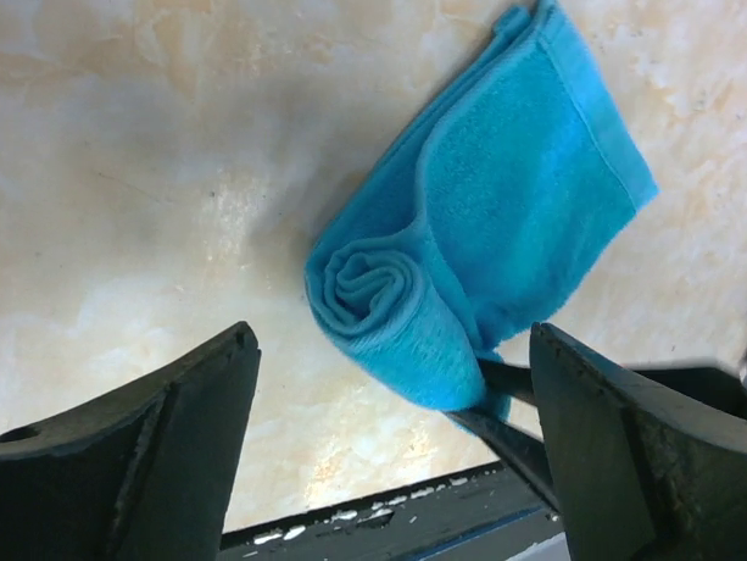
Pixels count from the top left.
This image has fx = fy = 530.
Prompt: how far is the turquoise towel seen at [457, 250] in front of gripper along the direction its pointing
1. 6.8 cm
2. 3.4 cm
3. 9.7 cm
4. 4.8 cm
Response: 1

Prompt: How much lateral travel brings the tool tip in line with the turquoise towel?
1. right: 2.7 cm
2. left: 2.7 cm
Response: 1

